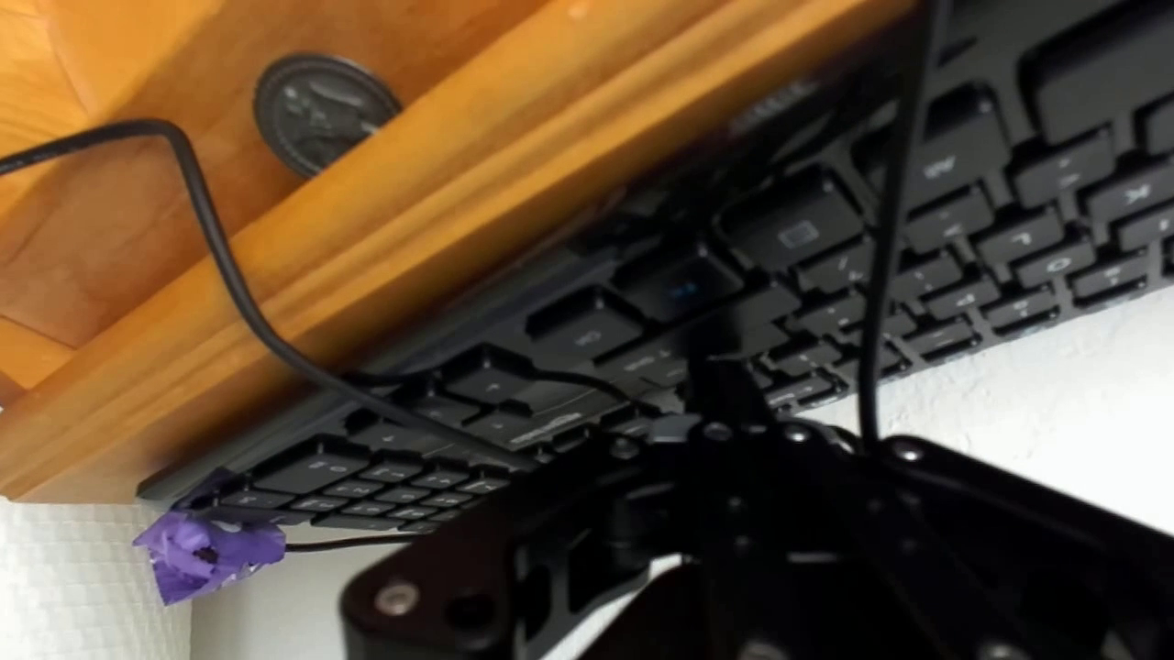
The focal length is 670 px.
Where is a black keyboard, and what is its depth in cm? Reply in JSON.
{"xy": [715, 264], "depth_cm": 12.4}
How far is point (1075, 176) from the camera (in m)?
0.114
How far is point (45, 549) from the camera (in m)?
0.363
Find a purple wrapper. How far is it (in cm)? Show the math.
Pixel: (205, 555)
Edge pixels: (198, 518), (227, 583)
Size in the image = √((227 − 198)² + (583 − 518)²) = 71 px
Physical size ≈ 2.5 cm
Depth = focal length × physical size ÷ size in the image = 670 × 2.5 ÷ 71 = 23.6 cm
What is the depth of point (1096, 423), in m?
0.277
